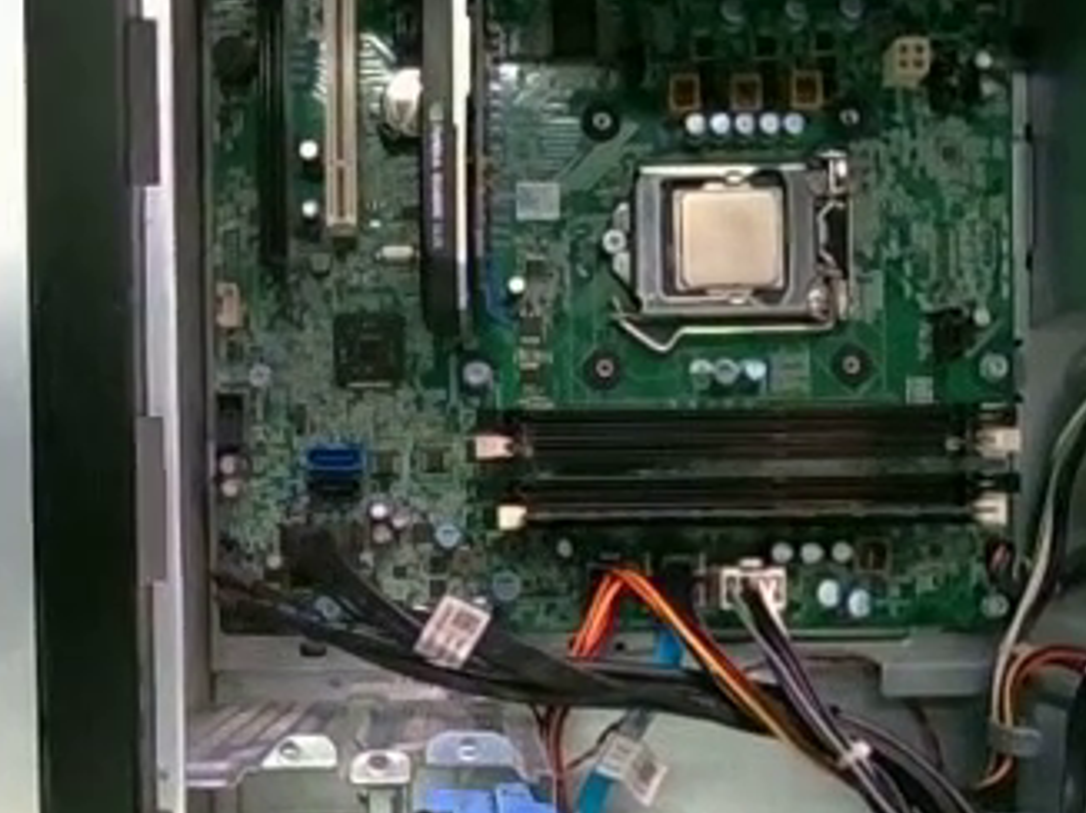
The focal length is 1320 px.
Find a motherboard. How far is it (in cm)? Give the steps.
Location: (614, 161)
Endpoints: (209, 229), (1015, 236)
Size in the image = sqrt((1015 - 209)^2 + (236 - 229)^2) = 806 px
Real size ≈ 24.5 cm
Distance = focal length * real size / size in the image = 1320 * 24.5 / 806 = 40.1 cm
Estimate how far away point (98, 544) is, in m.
0.249
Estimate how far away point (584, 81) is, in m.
0.399
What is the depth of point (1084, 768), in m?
0.340
